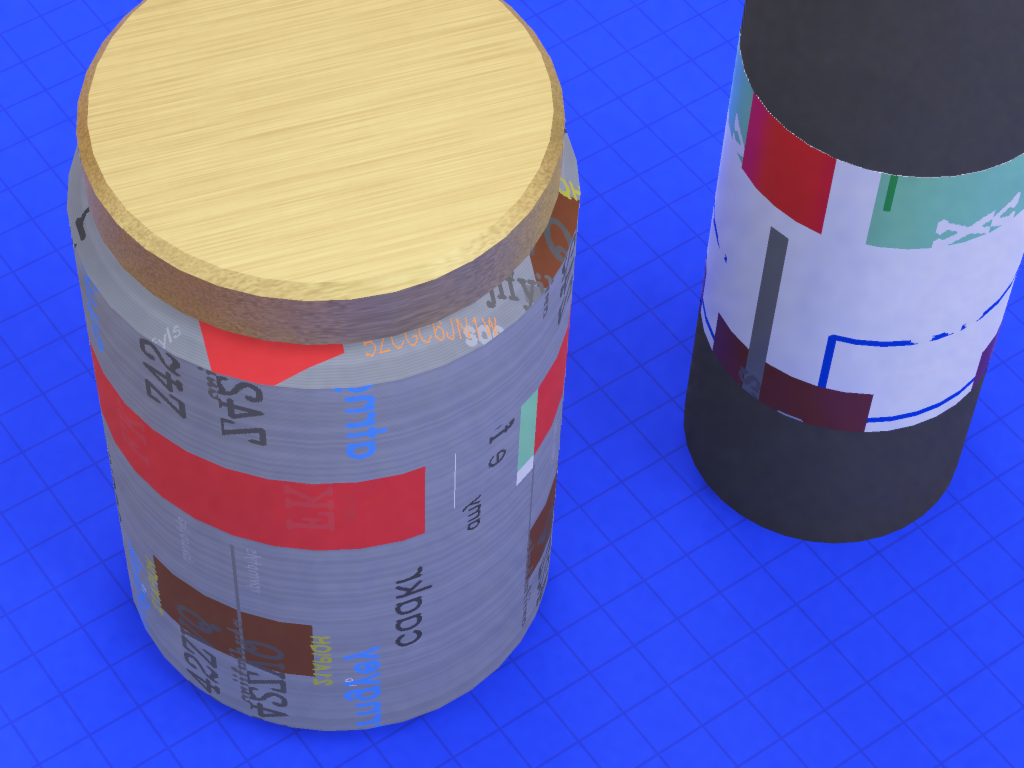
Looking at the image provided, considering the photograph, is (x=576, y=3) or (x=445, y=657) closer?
(x=445, y=657)

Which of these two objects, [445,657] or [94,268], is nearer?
[94,268]

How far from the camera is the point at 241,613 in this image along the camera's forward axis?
45.2cm

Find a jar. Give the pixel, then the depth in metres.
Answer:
(329, 340), 0.389 metres

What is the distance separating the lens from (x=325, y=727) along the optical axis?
0.481 m

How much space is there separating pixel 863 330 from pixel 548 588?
0.092 m

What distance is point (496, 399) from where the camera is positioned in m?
0.415

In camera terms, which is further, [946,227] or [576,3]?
[576,3]

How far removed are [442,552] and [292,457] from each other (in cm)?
4.4

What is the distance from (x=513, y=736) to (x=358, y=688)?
37 mm

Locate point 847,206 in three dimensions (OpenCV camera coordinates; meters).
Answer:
(0.059, -0.031, 0.437)

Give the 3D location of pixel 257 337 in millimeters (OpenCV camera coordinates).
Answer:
(-40, -7, 390)

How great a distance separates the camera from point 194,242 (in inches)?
15.13

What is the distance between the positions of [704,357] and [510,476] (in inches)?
3.15

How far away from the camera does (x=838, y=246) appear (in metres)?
0.445

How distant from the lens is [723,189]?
0.469m

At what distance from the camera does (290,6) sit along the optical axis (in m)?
0.416

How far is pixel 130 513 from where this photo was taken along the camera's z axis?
458 mm
